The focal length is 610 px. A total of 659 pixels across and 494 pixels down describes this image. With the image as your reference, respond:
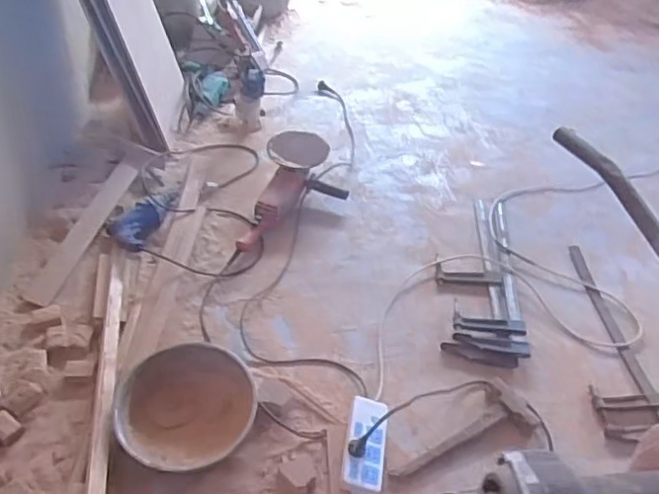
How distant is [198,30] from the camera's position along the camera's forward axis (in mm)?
2167

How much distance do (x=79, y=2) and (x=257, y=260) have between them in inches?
33.37

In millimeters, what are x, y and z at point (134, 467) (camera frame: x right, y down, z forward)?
(-359, 407, 1132)

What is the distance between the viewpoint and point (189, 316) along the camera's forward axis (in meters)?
1.47

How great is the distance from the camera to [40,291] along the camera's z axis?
146.2 cm

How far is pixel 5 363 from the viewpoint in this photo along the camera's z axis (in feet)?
4.26

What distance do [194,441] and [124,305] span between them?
1.342 ft

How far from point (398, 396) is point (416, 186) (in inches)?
29.62

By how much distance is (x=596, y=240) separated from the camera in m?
1.75

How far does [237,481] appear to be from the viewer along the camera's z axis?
1188 mm

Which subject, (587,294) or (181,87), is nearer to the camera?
(587,294)

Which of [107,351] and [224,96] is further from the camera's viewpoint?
[224,96]

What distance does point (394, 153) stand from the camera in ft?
6.54

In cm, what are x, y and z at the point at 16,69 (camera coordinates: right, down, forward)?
(-88.7, -50.2, 173.5)

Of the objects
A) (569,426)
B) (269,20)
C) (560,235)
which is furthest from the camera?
(269,20)

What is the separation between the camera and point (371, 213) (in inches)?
69.74

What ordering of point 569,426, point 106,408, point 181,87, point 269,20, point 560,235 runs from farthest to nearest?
point 269,20
point 181,87
point 560,235
point 569,426
point 106,408

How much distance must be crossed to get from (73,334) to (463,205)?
3.620ft

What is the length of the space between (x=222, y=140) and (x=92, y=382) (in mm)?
901

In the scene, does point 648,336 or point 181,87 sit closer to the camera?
point 648,336

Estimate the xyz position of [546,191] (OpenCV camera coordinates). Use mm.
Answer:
(663, -170, 1879)

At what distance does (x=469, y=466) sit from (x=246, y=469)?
44.3cm

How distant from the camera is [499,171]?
196.1 cm
